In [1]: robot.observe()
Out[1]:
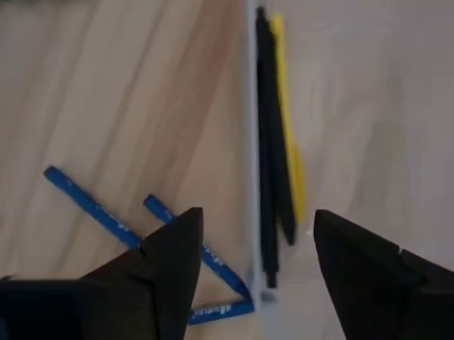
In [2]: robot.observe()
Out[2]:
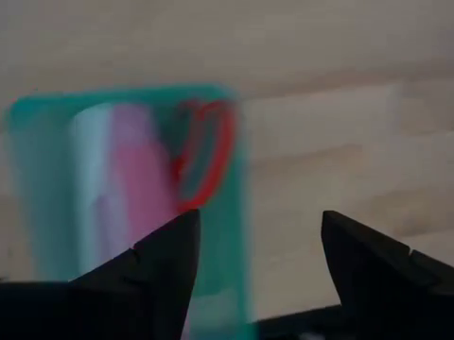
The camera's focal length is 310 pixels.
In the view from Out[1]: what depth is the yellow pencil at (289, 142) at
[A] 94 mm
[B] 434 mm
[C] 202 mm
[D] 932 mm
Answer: C
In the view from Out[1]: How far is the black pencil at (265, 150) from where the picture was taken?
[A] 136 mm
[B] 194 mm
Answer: B
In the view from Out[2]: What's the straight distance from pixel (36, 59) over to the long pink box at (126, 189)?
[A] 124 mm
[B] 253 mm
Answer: A
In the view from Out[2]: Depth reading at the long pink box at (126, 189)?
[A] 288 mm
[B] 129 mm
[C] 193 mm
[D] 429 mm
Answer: C
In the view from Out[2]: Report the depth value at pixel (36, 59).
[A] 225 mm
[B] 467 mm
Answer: A
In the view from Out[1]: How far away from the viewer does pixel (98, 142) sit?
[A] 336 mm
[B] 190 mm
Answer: B
